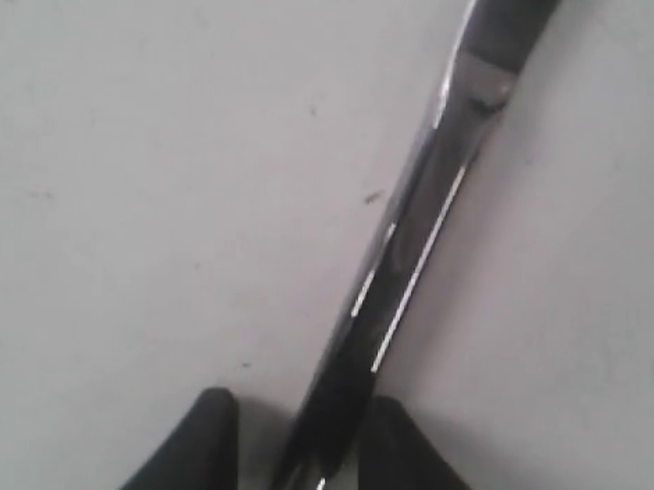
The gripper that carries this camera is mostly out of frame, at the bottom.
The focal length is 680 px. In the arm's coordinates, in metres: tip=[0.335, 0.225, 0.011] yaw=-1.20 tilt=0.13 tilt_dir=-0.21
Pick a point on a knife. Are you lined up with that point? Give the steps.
Knife: pixel (501, 29)
Where the gripper would land: (296, 467)
Gap right in the picture ≈ 0.033 m
Gap up in the picture ≈ 0.075 m
Picture right, in the arm's axes = (cos(yaw), sin(yaw)) = (cos(-1.20), sin(-1.20)) = (0.362, -0.932)
Picture up, in the arm's axes = (-sin(yaw), cos(yaw)) = (0.932, 0.362)
Move = gap right * picture right + gap up * picture up = 0.033 * (0.362, -0.932) + 0.075 * (0.932, 0.362) = (0.082, -0.004) m
Target = tip + move = (0.335, 0.225) + (0.082, -0.004) = (0.417, 0.221) m
Distance to move = sqrt(0.082^2 + (-0.004)^2) = 0.082 m
Lined up (within 0.02 m)? 0.082 >= 0.02, so no
